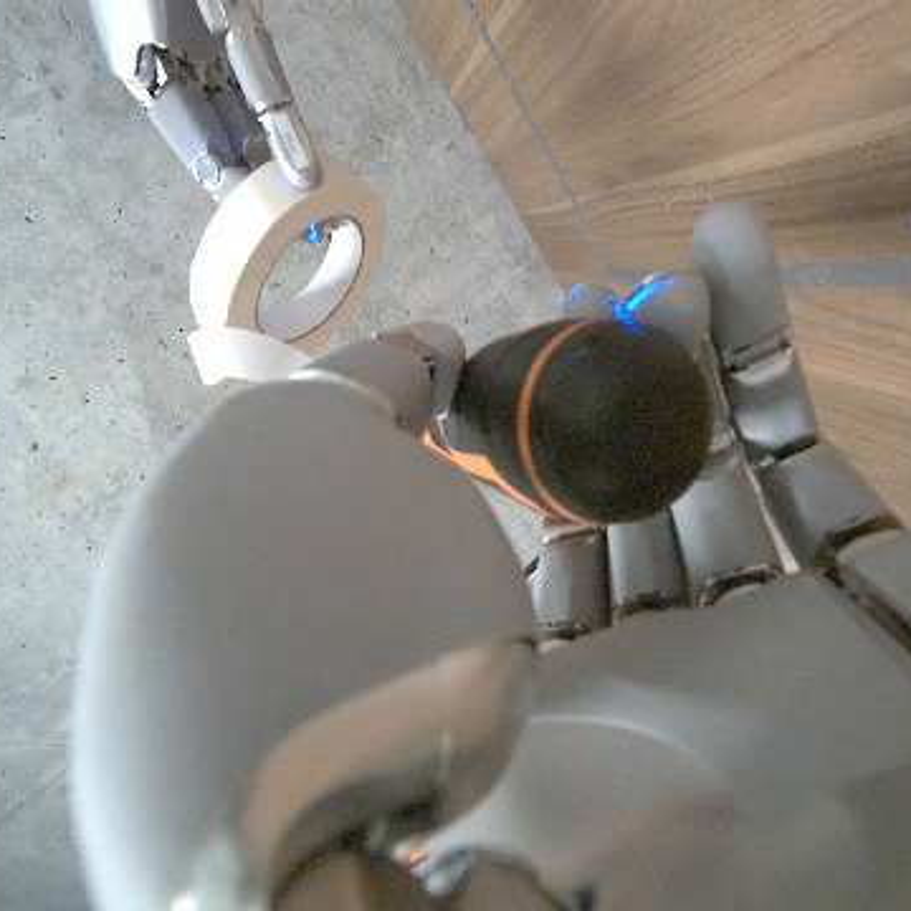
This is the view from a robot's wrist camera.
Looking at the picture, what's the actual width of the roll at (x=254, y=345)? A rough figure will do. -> 0.13m.
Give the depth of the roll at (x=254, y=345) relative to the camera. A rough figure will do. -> 0.31m.
